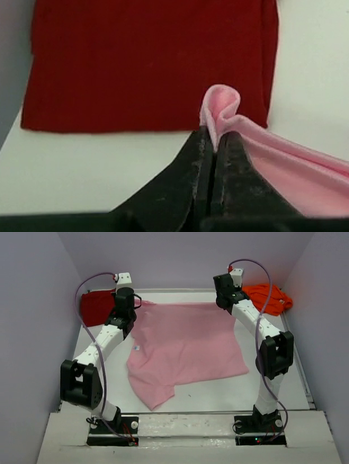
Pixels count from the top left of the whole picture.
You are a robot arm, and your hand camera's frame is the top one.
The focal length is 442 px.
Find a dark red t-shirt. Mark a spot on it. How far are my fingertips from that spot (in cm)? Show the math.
Where the fingertips would meet: at (221, 139), depth ~ 14.9 cm
Dark red t-shirt: at (146, 31), depth ~ 42.9 cm
Forward = object depth - fingertip depth = 42.9 - 14.9 = 28.0 cm
Right of the fingertips ~ -8.3 cm
Down from the fingertips ~ -7.6 cm
Distance = sqrt(forward**2 + right**2 + down**2) = sqrt(28.0**2 + (-8.3)**2 + (-7.6)**2) = 30.2 cm
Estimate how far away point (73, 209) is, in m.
0.393
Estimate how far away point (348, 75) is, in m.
0.406
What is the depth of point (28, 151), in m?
0.425
